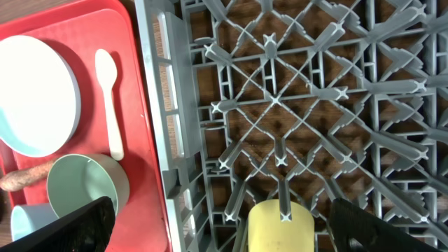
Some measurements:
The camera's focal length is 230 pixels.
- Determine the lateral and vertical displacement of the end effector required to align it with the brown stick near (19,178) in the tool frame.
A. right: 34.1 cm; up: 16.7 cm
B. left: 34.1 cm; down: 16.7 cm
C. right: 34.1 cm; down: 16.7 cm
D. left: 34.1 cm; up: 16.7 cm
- B
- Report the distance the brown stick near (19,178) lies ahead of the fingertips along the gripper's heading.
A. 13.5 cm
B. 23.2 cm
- B
